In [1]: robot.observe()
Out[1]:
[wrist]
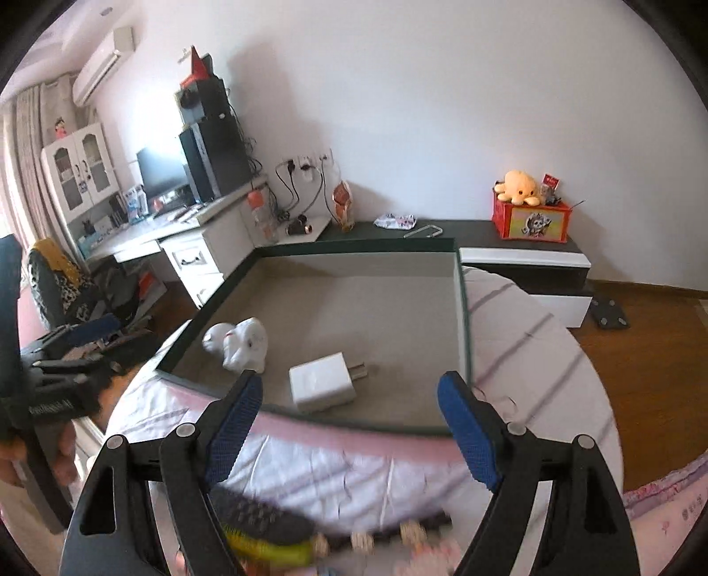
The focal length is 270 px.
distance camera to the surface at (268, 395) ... 9 in
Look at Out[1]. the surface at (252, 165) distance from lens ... 48 in
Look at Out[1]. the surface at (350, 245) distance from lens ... 13 in
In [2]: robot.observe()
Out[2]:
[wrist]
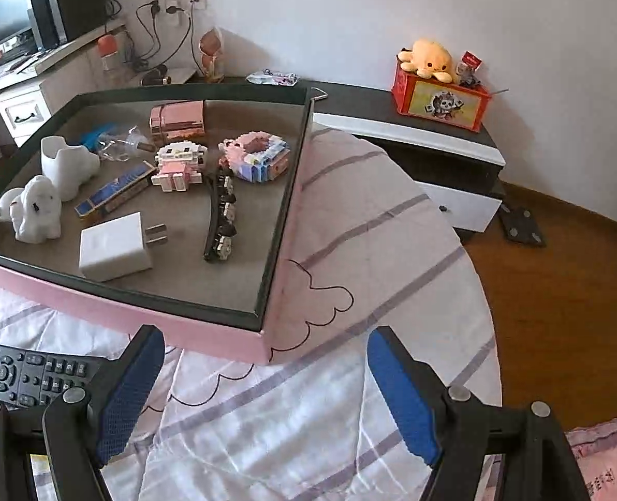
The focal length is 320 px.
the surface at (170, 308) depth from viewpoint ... 5 in
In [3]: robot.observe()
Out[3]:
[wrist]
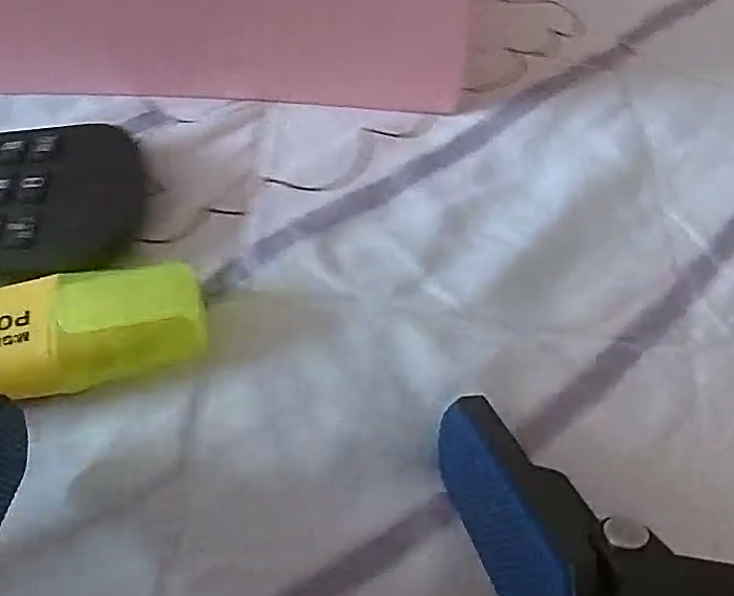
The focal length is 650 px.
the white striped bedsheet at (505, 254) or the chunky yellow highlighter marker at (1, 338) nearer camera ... The chunky yellow highlighter marker
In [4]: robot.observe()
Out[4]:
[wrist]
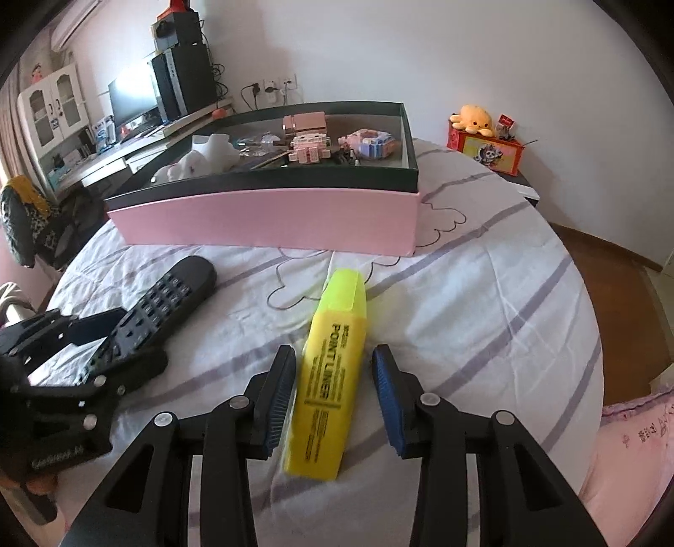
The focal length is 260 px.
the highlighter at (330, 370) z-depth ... 4 in
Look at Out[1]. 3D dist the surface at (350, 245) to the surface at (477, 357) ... 8 in
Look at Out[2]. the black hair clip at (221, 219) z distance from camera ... 9 in
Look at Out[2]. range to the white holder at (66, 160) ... 8 in
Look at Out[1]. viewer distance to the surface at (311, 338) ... 11 in
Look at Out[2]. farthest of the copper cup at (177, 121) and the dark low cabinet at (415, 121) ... The dark low cabinet
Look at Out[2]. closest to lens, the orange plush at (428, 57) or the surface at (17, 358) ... The surface at (17, 358)
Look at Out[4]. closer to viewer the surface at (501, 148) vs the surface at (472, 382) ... The surface at (472, 382)
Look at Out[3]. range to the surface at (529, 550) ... 3 in
